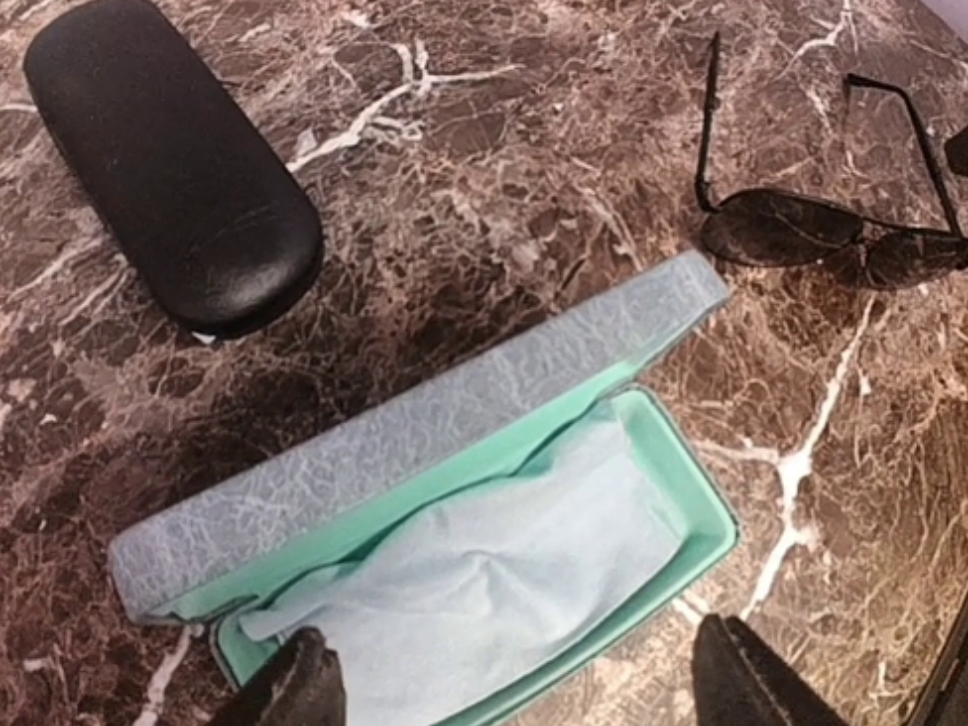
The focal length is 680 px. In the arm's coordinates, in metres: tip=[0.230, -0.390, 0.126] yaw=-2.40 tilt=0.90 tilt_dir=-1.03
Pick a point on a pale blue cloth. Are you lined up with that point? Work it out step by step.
Pale blue cloth: pixel (496, 576)
Going straight down, the gripper lands at: (435, 635)
Offset right in the image: about 0.018 m
Offset up in the image: about 0.018 m
Image right, in the arm's axes = (cos(yaw), sin(yaw)) = (cos(-2.40), sin(-2.40)) = (-0.737, -0.675)
Image up, in the arm's axes = (-sin(yaw), cos(yaw)) = (0.675, -0.737)
Move = offset right * image right + offset up * image up = 0.018 * (-0.737, -0.675) + 0.018 * (0.675, -0.737) = (-0.001, -0.025) m
Target = tip + move = (0.230, -0.390) + (-0.001, -0.025) = (0.229, -0.415) m
Length of the move = sqrt((-0.001)^2 + (-0.025)^2) = 0.025 m
Lined up (within 0.02 m)? 0.025 >= 0.02, so no
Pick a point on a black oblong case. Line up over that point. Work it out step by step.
Black oblong case: pixel (197, 199)
Going straight down, the gripper lands at: (435, 635)
Offset right in the image: about -0.083 m
Offset up in the image: about 0.124 m
Image right, in the arm's axes = (cos(yaw), sin(yaw)) = (cos(-2.40), sin(-2.40)) = (-0.737, -0.675)
Image up, in the arm's axes = (-sin(yaw), cos(yaw)) = (0.675, -0.737)
Move = offset right * image right + offset up * image up = -0.083 * (-0.737, -0.675) + 0.124 * (0.675, -0.737) = (0.145, -0.035) m
Target = tip + move = (0.230, -0.390) + (0.145, -0.035) = (0.375, -0.425) m
Length of the move = sqrt(0.145^2 + (-0.035)^2) = 0.149 m
Lined up before the move (within 0.02 m)? 0.149 >= 0.02, so no
